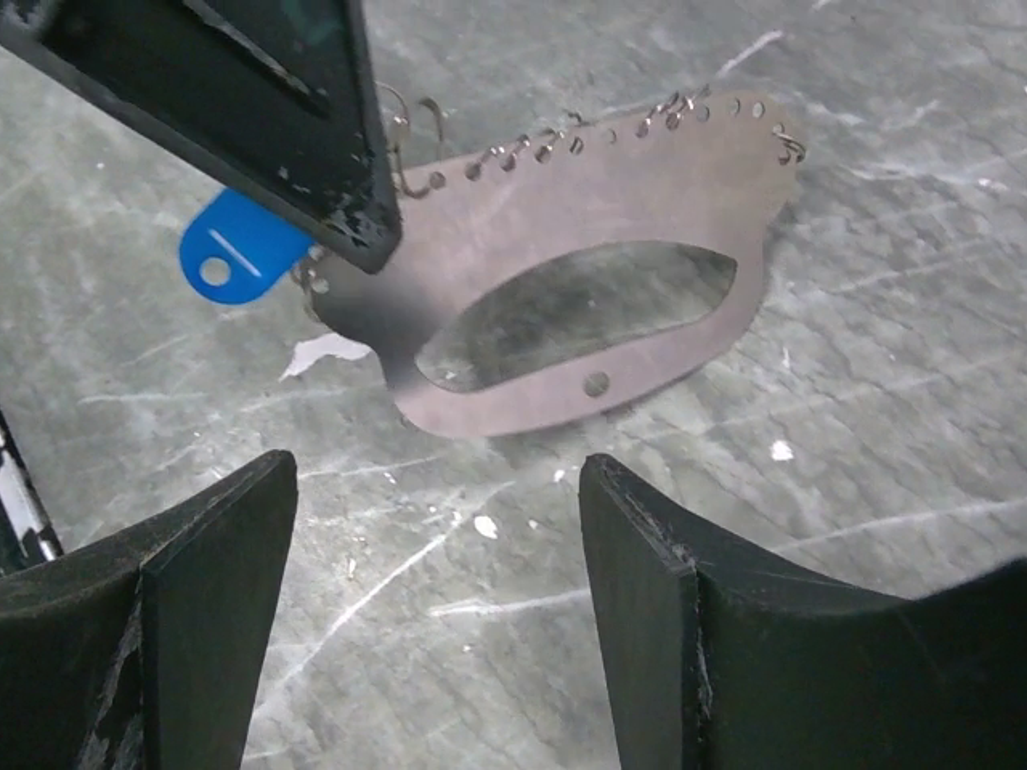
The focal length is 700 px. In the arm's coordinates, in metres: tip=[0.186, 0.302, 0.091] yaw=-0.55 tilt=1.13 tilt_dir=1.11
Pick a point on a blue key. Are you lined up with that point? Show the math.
Blue key: pixel (238, 236)
Where the gripper would land, going straight down: (496, 500)
Error right in the picture ≈ -0.041 m
Error up in the picture ≈ 0.049 m
Picture right, in the arm's axes = (cos(yaw), sin(yaw)) = (cos(-0.55), sin(-0.55)) = (0.853, -0.523)
Picture up, in the arm's axes = (-sin(yaw), cos(yaw)) = (0.523, 0.853)
Move = error right × picture right + error up × picture up = -0.041 × (0.853, -0.523) + 0.049 × (0.523, 0.853) = (-0.009, 0.063) m
Target = tip + move = (0.186, 0.302) + (-0.009, 0.063) = (0.177, 0.365) m
Distance to move = √((-0.009)² + 0.063²) = 0.064 m
Lined up (within 0.02 m)? 0.064 ≥ 0.02, so no
